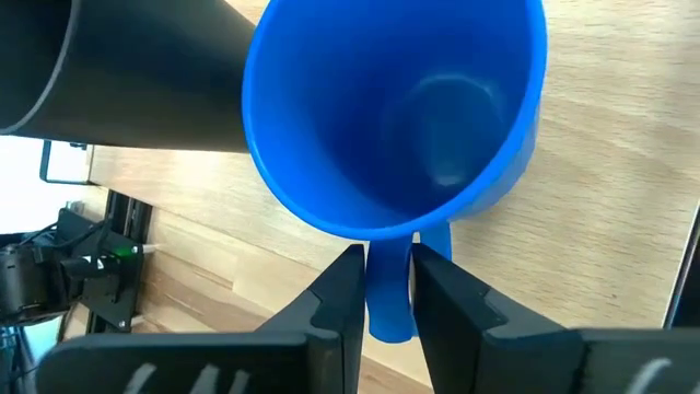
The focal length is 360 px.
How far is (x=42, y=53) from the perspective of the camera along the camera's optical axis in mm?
138

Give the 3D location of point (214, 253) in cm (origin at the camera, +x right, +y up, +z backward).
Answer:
(-17.5, -6.9, -44.1)

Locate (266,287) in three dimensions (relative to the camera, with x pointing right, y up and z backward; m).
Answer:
(-0.102, -0.102, -0.405)

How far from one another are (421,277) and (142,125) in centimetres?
10.5

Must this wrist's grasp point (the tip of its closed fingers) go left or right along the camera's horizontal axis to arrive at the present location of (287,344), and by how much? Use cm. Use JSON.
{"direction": "left", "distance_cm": 1.7}

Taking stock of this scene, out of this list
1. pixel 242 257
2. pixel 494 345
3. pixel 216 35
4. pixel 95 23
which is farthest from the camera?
pixel 242 257

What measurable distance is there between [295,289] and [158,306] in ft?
0.773

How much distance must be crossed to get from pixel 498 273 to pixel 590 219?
0.044m

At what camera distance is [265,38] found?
3.92 inches

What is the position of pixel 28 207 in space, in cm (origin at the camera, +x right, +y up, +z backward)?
(-60.7, -1.8, -65.2)

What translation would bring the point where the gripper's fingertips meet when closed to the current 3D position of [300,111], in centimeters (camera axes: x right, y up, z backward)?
(-2.9, 4.7, -0.8)

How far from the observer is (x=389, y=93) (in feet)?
0.496

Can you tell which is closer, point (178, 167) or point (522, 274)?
point (522, 274)

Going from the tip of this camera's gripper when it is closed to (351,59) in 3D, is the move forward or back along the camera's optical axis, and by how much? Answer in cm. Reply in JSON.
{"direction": "forward", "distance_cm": 1.9}

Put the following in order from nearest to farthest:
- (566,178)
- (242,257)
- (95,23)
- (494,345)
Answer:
(494,345) < (95,23) < (566,178) < (242,257)

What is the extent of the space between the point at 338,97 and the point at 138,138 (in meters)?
0.074

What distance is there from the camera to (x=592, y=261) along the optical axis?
146 millimetres

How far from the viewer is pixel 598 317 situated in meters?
0.144

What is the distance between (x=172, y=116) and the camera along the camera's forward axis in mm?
126

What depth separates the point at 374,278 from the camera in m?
0.102

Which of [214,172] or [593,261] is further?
[214,172]

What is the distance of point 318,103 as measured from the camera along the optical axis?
0.125 m

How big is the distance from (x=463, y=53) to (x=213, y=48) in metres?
0.092

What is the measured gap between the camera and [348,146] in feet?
0.456

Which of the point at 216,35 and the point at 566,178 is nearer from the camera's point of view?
the point at 216,35

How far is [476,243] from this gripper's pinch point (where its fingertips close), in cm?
7.4

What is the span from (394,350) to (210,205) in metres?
0.218
